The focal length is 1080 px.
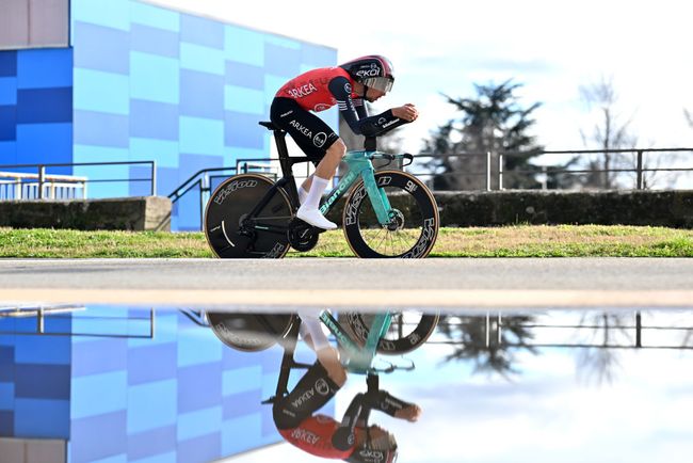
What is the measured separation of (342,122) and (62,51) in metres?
23.3

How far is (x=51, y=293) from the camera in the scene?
5.50 metres

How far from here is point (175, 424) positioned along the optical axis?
2.13 meters

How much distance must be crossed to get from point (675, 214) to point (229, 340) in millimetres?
15037

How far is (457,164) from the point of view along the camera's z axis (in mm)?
56250

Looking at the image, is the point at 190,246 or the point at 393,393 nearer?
the point at 393,393

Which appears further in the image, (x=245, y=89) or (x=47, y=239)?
(x=245, y=89)

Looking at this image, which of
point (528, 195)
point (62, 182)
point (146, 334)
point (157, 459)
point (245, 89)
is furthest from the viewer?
point (245, 89)

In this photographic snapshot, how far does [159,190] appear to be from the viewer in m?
33.7

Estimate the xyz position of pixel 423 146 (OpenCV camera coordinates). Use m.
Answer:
(4.03, -4.42, 56.34)

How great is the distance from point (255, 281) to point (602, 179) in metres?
48.5

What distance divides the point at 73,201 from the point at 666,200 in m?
10.8

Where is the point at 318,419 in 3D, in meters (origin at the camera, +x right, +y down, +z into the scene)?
(-0.06, 0.38, 2.16)

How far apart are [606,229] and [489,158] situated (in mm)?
6136

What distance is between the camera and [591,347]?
325 cm

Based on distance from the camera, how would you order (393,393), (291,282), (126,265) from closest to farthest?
(393,393) < (291,282) < (126,265)

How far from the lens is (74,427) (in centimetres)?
214

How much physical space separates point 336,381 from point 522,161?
5172 centimetres

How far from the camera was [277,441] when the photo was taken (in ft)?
6.55

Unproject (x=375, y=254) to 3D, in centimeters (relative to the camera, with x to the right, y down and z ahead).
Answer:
(24, 19, 896)

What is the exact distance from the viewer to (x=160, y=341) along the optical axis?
342 cm

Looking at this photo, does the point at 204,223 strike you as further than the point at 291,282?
Yes

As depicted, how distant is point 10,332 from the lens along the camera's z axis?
369 cm
